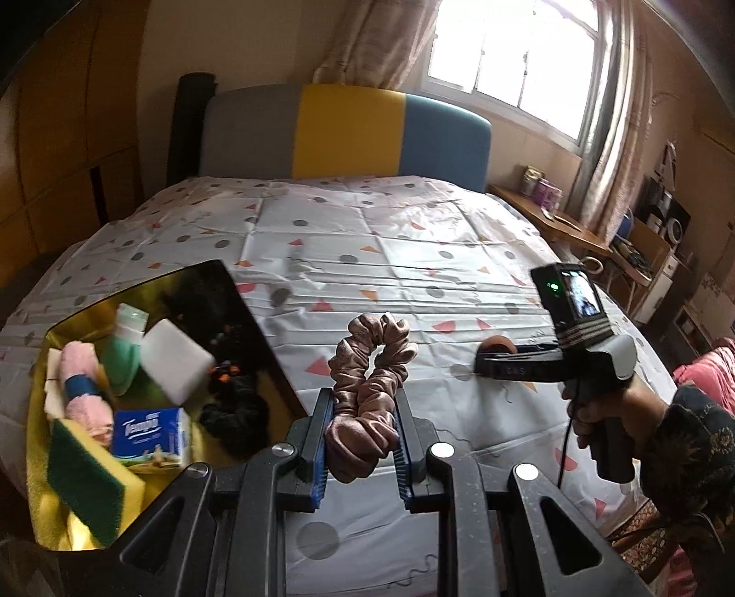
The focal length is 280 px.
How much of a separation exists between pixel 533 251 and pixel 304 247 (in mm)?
516

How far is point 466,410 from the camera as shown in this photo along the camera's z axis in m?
0.267

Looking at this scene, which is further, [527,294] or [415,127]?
[415,127]

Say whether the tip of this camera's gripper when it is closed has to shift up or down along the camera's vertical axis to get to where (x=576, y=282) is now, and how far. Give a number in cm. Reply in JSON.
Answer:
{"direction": "up", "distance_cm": 6.9}

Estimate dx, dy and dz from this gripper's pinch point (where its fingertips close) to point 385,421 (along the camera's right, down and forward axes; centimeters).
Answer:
(0.9, 0.1, -3.5)

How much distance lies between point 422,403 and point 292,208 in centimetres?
50.4

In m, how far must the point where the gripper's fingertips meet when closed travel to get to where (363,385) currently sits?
0.023

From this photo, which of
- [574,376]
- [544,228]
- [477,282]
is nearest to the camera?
[574,376]

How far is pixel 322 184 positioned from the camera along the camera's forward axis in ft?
2.763

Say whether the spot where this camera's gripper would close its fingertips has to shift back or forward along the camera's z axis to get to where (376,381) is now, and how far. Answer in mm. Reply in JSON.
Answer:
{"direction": "back", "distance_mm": 21}

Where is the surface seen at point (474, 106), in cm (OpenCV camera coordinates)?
(56.2, -105.8, 101.6)

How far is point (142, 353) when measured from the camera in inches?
8.76

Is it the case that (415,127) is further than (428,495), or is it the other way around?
(415,127)

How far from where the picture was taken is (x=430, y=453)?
0.240 feet

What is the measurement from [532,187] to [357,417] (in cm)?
160.4

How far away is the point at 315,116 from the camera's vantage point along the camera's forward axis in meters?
0.799

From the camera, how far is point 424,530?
6.73 inches

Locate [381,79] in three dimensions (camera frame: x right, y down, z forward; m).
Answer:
(0.083, -0.953, 0.810)

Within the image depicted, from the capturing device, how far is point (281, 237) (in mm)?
484

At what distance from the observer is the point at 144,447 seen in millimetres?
158

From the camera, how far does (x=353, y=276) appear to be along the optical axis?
0.414 metres

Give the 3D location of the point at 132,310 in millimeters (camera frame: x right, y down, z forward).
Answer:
(-224, -10, 211)

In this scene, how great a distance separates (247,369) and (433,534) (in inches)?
8.16

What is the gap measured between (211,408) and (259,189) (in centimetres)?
64.1

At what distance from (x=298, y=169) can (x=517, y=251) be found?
2.514 ft

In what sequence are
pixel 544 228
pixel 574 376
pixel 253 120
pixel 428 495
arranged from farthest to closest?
pixel 544 228, pixel 253 120, pixel 574 376, pixel 428 495
